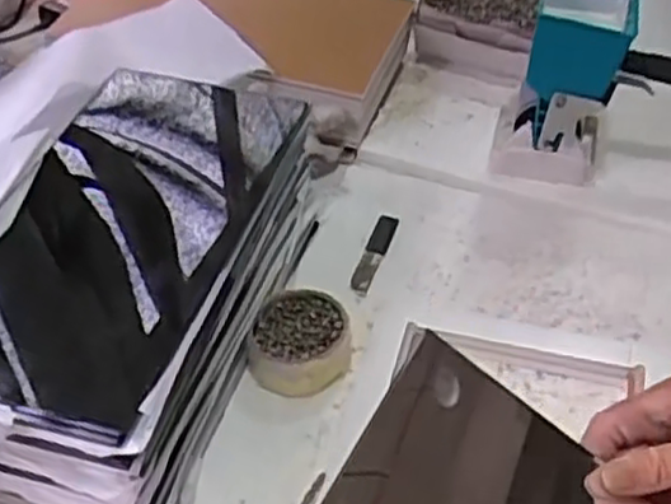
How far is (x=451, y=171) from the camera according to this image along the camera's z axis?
97.9 cm

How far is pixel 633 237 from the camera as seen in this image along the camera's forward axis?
889 millimetres

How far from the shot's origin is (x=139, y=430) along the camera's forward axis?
564 mm

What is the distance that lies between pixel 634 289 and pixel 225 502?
0.421 metres

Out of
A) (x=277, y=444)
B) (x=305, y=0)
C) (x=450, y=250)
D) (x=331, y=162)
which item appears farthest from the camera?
(x=305, y=0)

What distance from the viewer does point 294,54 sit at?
1.260 m

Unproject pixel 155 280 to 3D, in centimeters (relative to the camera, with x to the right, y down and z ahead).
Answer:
(-56.1, 8.9, 285.3)

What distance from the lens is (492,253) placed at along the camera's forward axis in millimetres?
870

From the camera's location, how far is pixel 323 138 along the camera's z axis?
0.994 m

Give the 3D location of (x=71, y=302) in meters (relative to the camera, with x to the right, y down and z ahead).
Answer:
(-0.613, 0.117, 2.134)

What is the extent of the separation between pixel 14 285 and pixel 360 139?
128.7cm

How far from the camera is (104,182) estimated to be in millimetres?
2445

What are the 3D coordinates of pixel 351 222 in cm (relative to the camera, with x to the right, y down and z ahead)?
(1.7, -3.1, 92.2)

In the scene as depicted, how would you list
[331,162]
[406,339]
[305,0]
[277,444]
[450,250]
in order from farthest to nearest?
[305,0] → [331,162] → [450,250] → [406,339] → [277,444]

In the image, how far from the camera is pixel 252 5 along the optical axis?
1.224 m

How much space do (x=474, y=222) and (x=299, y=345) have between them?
25.3 cm

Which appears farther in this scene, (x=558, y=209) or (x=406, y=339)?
(x=558, y=209)

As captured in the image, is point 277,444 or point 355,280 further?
point 355,280

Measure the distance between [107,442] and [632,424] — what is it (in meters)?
0.317

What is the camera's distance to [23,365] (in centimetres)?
223.7

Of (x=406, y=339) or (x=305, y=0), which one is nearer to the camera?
(x=406, y=339)

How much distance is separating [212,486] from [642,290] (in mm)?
428

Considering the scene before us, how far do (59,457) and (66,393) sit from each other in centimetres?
184.2
